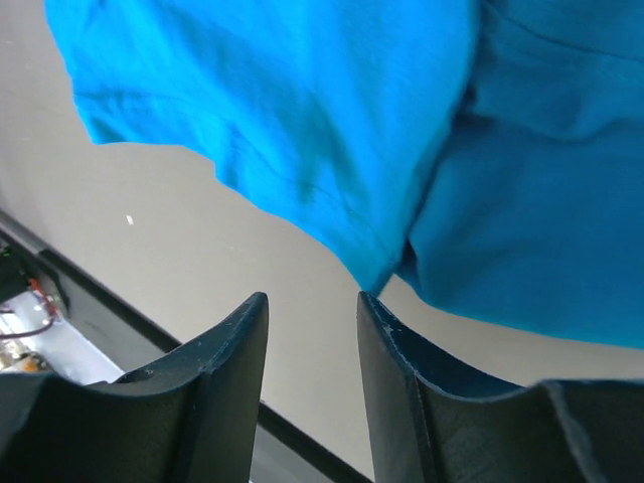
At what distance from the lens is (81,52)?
0.160 m

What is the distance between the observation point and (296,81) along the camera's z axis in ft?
0.431

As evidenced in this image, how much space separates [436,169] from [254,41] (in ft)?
0.245

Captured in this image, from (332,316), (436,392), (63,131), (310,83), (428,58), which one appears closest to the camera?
(436,392)

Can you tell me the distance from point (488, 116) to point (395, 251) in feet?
0.179

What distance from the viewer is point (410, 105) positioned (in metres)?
0.106

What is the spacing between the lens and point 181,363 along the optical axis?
0.266 ft

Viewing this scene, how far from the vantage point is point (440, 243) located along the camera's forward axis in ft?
0.410

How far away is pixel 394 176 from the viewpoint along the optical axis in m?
0.122

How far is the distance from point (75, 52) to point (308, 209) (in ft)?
0.383

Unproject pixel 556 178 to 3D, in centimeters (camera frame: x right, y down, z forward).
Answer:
(6.5, -1.8, 10.7)

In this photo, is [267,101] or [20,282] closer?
[267,101]

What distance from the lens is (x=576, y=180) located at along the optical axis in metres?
0.106

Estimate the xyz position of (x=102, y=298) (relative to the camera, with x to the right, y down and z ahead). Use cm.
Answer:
(-23.9, 5.8, 42.5)

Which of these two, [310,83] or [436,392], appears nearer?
[436,392]

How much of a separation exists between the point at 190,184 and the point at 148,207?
0.061 metres

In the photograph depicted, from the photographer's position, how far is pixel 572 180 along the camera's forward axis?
0.348ft
